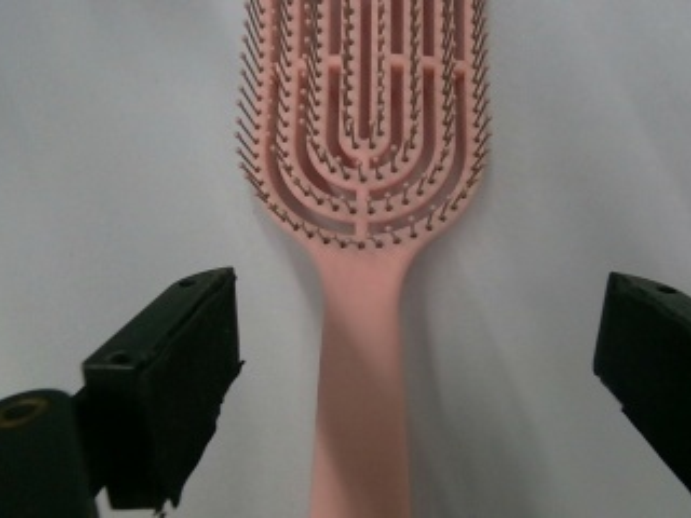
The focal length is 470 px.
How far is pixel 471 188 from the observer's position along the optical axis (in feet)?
0.439

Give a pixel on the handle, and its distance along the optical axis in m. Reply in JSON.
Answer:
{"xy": [363, 411], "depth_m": 0.119}

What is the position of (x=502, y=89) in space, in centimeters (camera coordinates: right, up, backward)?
(5.0, 5.5, -14.8)

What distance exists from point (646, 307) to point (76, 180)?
16.5 centimetres

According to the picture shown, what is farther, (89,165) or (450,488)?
(89,165)

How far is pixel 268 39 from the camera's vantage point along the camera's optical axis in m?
0.146

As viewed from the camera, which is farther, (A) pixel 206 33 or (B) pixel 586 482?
(A) pixel 206 33

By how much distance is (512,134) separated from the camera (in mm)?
146

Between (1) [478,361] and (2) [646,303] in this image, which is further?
(1) [478,361]

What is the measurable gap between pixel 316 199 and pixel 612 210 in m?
0.091

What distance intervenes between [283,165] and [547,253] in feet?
0.275

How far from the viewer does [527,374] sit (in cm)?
13.8

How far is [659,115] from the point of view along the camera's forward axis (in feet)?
0.467

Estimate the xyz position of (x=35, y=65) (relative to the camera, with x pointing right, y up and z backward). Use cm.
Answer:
(-10.5, 6.6, -16.4)

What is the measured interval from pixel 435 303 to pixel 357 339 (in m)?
0.033

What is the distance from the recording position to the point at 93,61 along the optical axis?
16.2cm

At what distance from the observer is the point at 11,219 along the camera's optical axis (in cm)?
15.9

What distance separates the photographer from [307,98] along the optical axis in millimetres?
141
